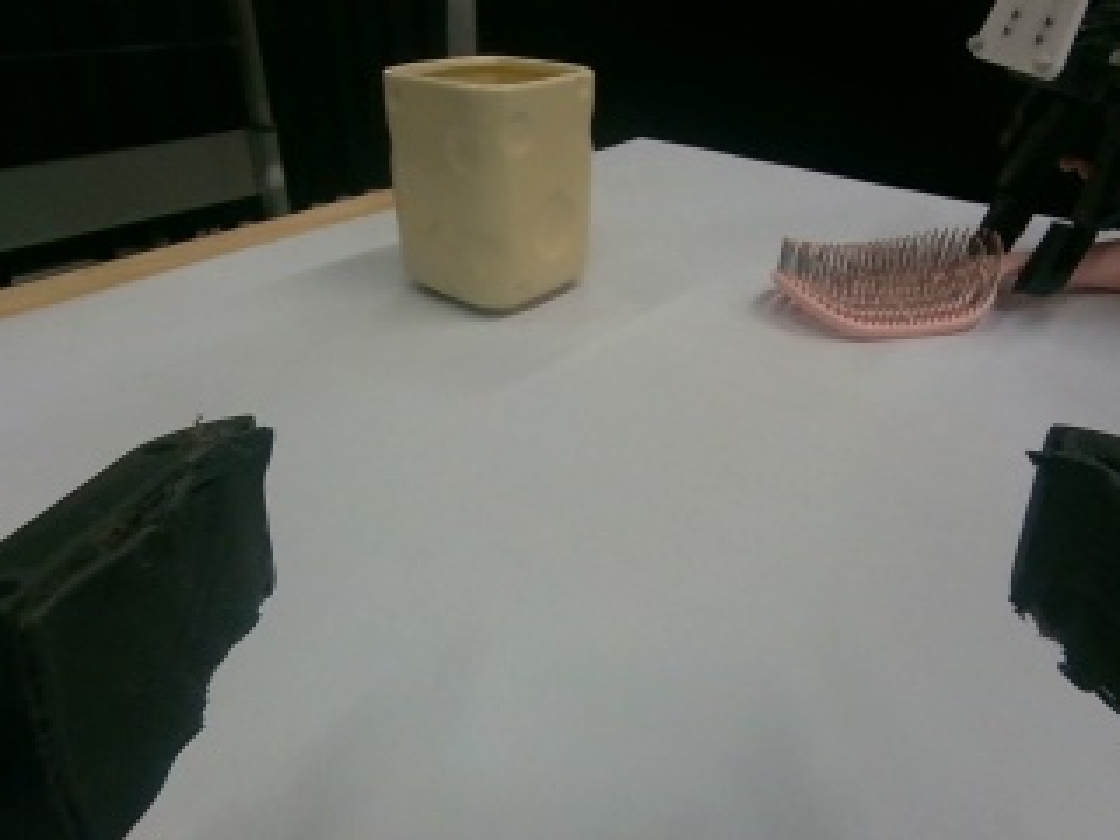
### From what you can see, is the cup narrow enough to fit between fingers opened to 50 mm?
no

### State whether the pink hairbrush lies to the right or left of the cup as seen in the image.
right

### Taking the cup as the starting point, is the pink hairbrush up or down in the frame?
down

